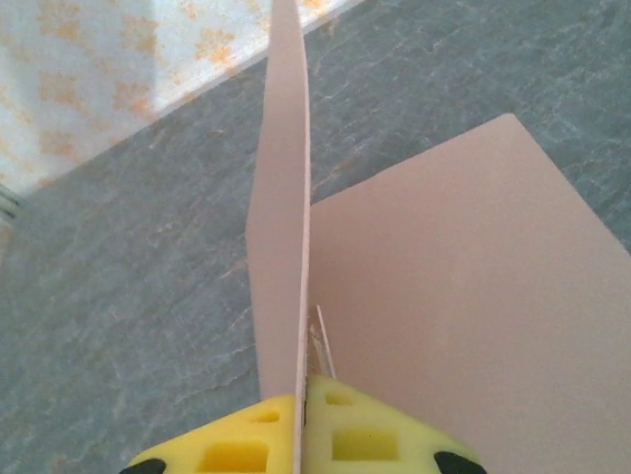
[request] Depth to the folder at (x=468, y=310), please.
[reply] 29.3 cm
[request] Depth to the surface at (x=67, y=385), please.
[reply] 41.8 cm
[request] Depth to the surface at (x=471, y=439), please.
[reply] 25.3 cm
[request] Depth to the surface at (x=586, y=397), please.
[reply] 24.3 cm
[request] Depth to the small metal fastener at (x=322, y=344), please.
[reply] 32.4 cm
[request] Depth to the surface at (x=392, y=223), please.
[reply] 35.5 cm
